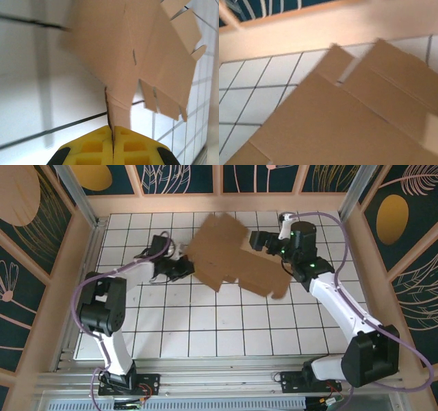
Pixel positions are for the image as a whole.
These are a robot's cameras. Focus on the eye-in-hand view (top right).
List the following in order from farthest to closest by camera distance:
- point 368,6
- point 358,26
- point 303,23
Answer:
point 303,23, point 358,26, point 368,6

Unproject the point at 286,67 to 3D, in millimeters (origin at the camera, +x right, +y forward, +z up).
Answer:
(-98, 653, 34)

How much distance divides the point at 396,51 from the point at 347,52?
0.253ft

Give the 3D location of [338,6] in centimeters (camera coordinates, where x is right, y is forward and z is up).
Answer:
(2.0, 51.7, 14.1)

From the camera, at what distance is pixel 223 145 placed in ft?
1.91

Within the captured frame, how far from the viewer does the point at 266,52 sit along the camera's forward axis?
2.325 feet

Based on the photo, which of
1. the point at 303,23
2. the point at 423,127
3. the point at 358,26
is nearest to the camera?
the point at 423,127

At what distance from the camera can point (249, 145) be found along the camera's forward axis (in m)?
0.38

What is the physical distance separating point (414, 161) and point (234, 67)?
58.3 centimetres

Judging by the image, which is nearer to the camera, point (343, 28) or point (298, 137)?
point (298, 137)

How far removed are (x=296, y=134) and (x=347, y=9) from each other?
0.851 feet

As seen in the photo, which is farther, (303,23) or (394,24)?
(303,23)

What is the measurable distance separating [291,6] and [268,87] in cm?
19.0

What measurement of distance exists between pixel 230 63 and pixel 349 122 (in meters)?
0.53

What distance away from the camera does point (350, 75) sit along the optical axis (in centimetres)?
41.0

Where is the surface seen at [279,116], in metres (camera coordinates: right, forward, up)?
(-0.070, 0.397, -0.050)

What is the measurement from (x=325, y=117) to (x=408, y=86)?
0.13 metres

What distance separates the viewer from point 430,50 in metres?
0.47

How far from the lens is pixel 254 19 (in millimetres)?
625

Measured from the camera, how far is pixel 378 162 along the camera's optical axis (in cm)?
35.8

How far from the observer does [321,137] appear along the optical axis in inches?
14.94

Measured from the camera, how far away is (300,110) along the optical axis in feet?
1.30

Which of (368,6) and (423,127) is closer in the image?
(423,127)
